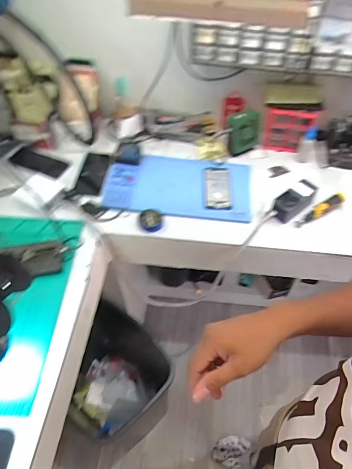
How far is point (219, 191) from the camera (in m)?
0.91
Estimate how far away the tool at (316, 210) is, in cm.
88.1
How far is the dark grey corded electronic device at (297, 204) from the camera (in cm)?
87.8
